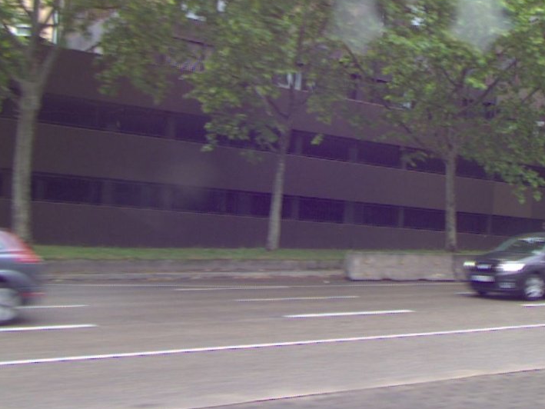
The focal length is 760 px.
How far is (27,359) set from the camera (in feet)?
24.9

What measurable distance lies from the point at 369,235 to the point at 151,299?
69.1ft

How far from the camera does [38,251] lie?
11.2 m

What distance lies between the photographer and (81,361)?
7.58 metres

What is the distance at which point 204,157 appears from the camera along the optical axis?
97.2 feet

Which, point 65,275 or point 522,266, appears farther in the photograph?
point 522,266

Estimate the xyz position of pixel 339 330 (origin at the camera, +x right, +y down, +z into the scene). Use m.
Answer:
(0.91, 1.64, 10.09)

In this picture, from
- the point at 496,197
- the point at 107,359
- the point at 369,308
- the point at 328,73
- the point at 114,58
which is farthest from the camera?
the point at 496,197

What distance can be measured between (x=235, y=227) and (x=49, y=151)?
775cm

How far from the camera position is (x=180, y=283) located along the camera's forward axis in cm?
1774

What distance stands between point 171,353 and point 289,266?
1475 cm

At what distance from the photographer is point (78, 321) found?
35.8 ft

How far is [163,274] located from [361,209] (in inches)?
941

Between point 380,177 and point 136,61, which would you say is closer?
point 136,61

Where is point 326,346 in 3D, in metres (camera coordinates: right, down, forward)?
(0.63, 1.59, 8.76)

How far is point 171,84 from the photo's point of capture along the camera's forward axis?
28918 millimetres

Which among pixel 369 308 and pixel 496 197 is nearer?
pixel 369 308

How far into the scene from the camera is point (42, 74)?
21347 millimetres

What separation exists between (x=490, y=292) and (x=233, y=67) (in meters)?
11.2

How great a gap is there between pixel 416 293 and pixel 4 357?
10.5m

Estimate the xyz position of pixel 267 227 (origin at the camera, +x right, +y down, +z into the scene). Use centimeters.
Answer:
(-15, 73, 2488)

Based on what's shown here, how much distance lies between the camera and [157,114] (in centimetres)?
3254

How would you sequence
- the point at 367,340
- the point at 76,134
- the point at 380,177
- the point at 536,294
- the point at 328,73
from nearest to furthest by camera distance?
the point at 367,340 < the point at 536,294 < the point at 328,73 < the point at 76,134 < the point at 380,177
